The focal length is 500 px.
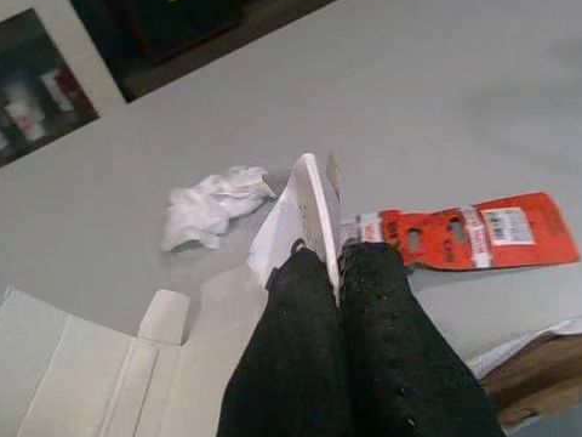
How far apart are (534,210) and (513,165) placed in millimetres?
45

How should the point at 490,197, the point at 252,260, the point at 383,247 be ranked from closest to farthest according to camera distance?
the point at 383,247
the point at 252,260
the point at 490,197

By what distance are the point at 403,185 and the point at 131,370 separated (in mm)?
194

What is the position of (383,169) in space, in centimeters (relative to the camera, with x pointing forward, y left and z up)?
(32.7, -6.1, 3.2)

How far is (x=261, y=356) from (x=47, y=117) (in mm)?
1128

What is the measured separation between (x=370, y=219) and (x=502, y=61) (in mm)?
206

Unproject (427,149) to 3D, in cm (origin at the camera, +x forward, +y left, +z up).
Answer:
(32.9, -9.1, 4.5)

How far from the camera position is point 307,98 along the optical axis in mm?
454

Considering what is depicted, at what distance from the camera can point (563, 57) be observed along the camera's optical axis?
1.204ft

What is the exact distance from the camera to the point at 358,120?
390 mm

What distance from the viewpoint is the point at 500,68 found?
0.384 metres

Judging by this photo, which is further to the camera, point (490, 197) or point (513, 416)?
point (490, 197)

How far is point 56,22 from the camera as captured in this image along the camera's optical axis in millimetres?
943

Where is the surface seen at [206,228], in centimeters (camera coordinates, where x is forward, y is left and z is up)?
(32.1, 5.4, -0.7)

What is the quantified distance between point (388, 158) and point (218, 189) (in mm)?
117

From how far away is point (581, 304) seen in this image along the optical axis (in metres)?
0.203

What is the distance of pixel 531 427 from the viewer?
16.9cm

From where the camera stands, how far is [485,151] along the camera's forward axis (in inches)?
12.08

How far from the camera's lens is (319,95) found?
453 millimetres

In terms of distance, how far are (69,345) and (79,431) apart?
30 mm

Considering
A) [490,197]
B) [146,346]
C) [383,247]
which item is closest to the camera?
[383,247]

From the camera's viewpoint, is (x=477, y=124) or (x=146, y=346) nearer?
(x=146, y=346)

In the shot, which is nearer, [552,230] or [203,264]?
[552,230]
